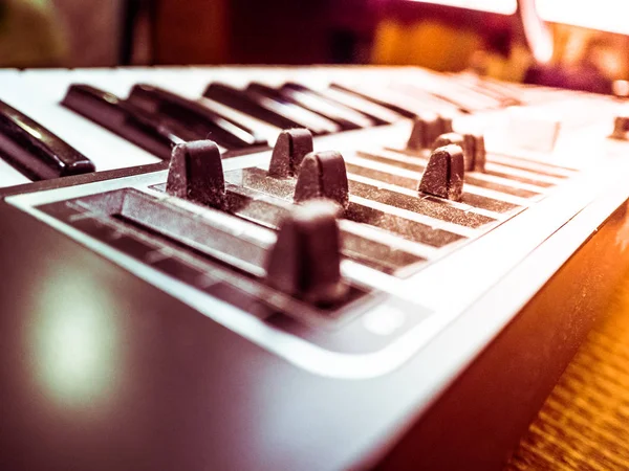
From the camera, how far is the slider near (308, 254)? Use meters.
0.126
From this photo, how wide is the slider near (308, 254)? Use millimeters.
10
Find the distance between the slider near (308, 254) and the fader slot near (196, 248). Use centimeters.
2.6
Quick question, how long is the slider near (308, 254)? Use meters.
0.014
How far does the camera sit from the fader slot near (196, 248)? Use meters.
0.145
